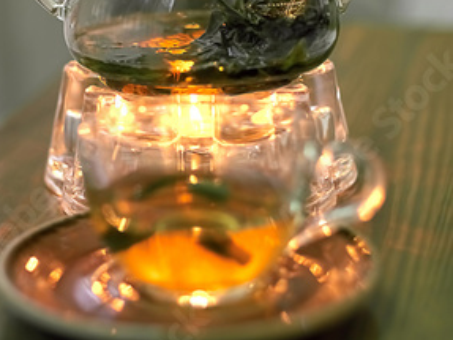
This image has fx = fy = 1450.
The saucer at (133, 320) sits 56.7 centimeters from the camera.
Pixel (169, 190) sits 58.2 centimeters from the camera.
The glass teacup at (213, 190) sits 58.1 centimeters from the camera.
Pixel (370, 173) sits 57.0 centimeters from the camera.
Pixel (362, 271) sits 59.6 centimeters from the camera.
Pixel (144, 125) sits 67.9 centimeters from the camera.
